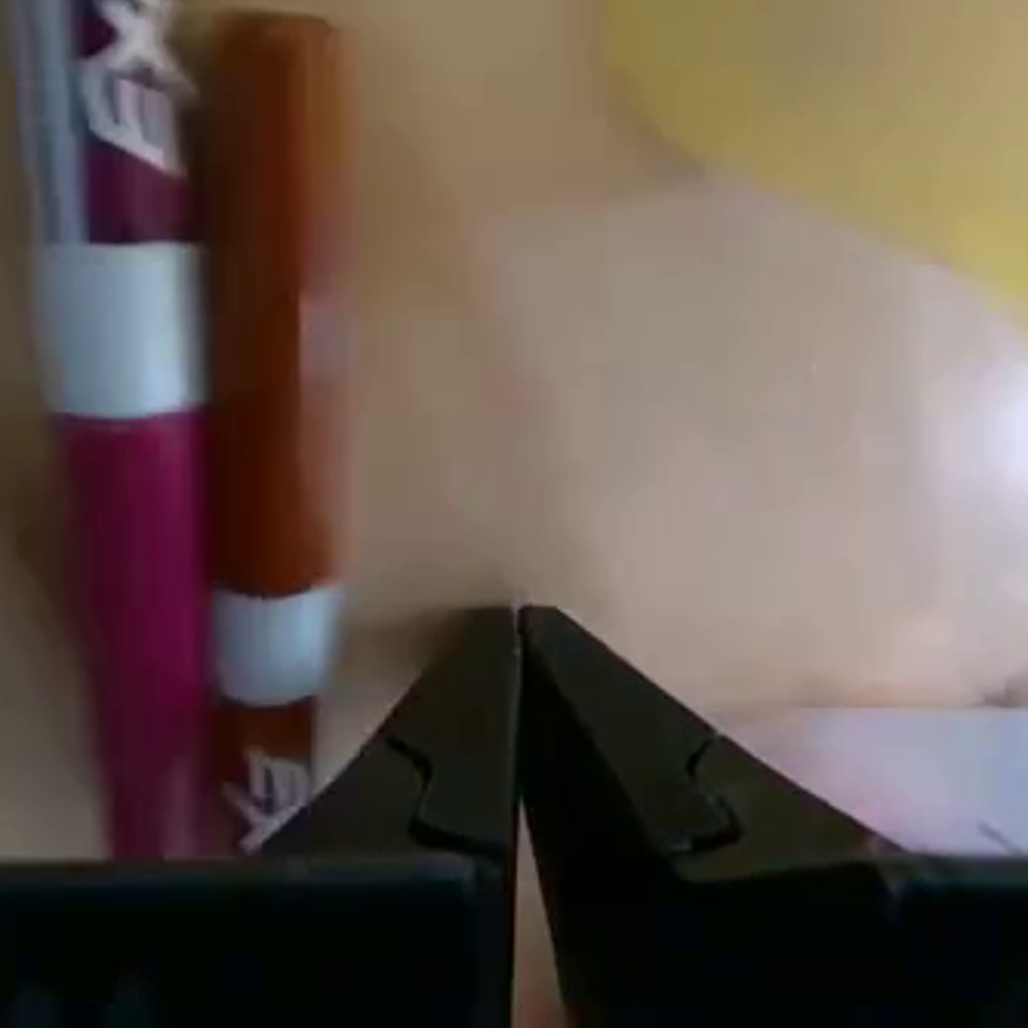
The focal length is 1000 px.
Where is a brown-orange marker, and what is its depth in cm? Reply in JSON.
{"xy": [275, 69], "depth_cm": 7.4}
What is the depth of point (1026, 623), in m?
0.131
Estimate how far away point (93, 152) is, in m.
0.071
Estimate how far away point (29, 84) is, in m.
0.070
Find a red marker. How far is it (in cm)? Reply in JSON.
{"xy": [106, 87], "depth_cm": 7.0}
